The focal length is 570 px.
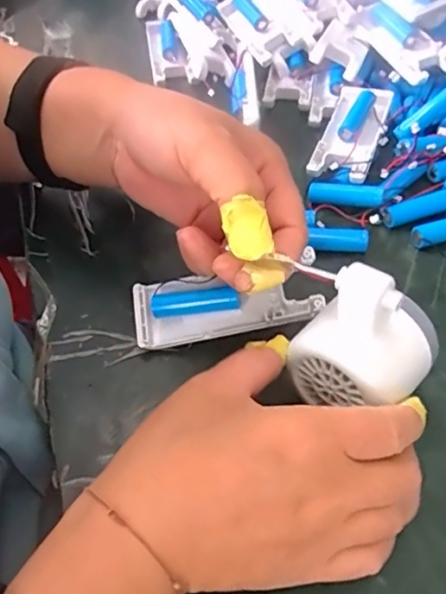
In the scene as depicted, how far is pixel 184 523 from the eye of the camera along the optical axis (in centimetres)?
20.3

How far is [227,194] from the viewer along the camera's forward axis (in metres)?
0.247

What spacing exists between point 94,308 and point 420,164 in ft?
0.801

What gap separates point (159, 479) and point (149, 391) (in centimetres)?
11.1

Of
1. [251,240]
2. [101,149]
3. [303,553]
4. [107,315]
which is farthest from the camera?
[107,315]

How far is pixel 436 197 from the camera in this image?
38.9 cm

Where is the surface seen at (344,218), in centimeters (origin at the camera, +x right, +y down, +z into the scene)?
(8.1, -5.2, 38.4)

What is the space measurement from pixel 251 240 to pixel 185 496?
0.110m

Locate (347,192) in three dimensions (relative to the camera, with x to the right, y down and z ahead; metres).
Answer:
(0.084, -0.070, 0.387)

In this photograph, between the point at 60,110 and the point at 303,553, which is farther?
the point at 60,110

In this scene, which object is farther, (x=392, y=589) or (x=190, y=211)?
(x=190, y=211)

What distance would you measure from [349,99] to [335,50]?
0.044m

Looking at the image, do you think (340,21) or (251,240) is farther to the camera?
(340,21)

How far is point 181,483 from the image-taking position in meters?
0.206

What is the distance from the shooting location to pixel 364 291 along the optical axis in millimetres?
259

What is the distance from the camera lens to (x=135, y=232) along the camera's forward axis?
39.0 cm

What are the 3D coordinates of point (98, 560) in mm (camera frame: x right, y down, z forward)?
(-43, 92, 194)

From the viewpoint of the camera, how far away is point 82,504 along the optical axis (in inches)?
8.13

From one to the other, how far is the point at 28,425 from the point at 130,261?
4.89 inches

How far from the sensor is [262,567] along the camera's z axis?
216 millimetres

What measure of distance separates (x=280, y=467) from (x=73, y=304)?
0.191 m

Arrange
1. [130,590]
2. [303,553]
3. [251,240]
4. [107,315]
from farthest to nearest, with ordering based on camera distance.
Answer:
[107,315] > [251,240] > [303,553] > [130,590]

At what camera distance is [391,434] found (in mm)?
232
